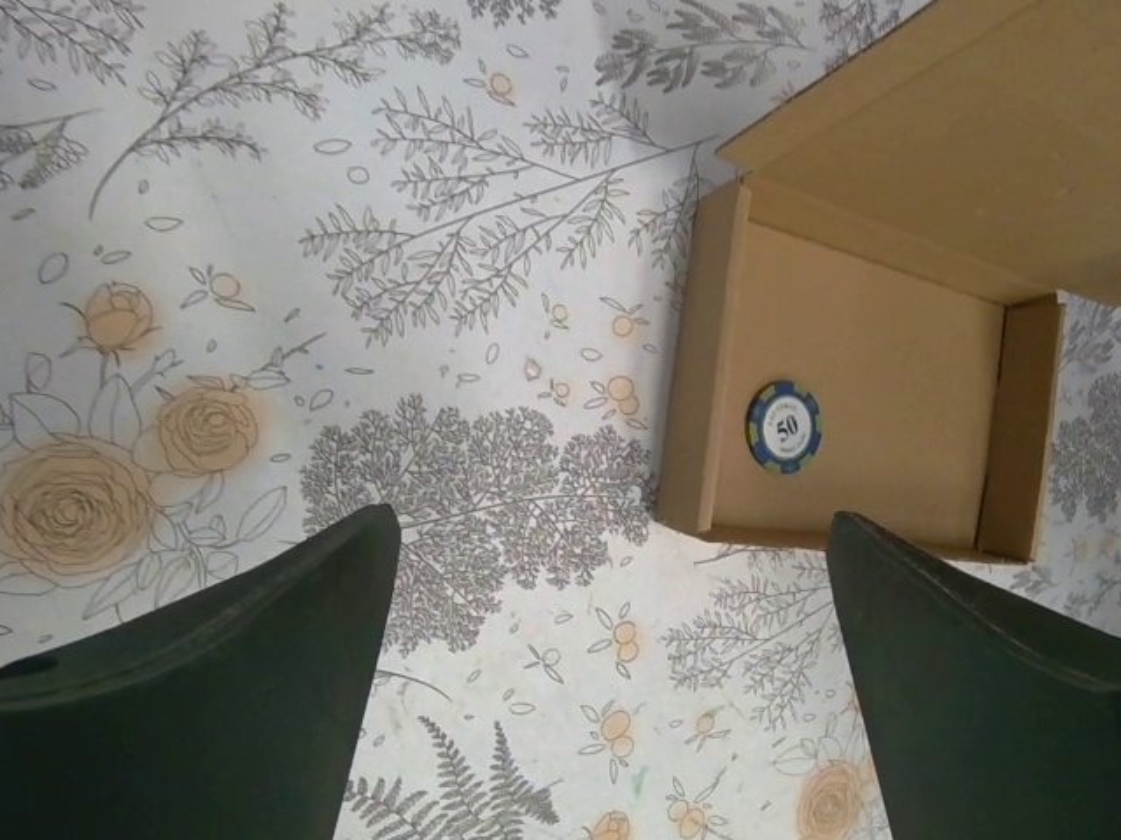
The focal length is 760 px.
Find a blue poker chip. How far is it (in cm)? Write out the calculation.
Pixel: (785, 424)
Edges: (784, 380), (784, 473)
Size in the image = 473 − 380 = 93 px
Real size ≈ 4.0 cm
Distance = focal length × real size / size in the image = 760 × 4.0 / 93 = 32.7 cm
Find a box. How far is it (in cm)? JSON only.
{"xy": [1100, 149], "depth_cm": 23.5}
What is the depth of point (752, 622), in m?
0.327
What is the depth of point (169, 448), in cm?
22.3
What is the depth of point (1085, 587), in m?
0.441
